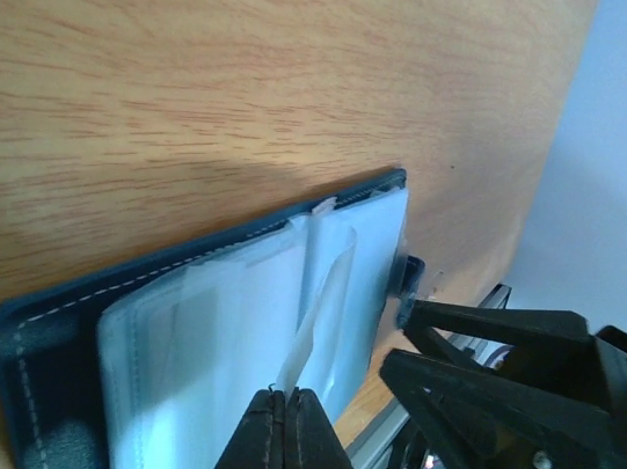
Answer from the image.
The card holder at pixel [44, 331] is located 5cm from the end effector's fingertips.
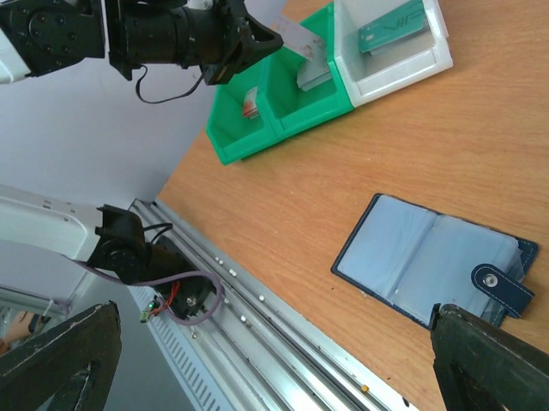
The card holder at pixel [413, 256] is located 26cm from the end effector's fingertips.
